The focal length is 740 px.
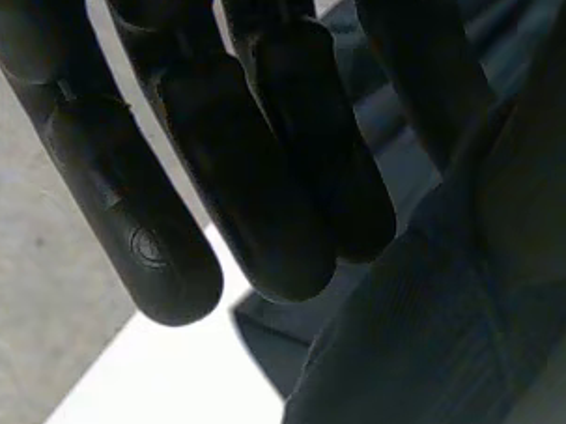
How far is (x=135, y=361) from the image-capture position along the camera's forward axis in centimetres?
56.3

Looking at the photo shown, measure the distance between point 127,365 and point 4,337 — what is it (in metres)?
0.129

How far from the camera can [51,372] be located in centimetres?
64.6

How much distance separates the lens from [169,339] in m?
0.537

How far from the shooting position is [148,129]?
661 millimetres

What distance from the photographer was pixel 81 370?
654 millimetres

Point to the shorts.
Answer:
(406, 376)

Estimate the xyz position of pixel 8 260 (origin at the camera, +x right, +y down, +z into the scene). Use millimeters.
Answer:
(-224, 42, 631)

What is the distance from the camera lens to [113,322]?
2.167ft

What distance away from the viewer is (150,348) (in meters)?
0.556

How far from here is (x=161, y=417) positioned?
0.454m

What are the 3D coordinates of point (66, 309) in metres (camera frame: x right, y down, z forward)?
(-0.184, 0.085, 0.648)
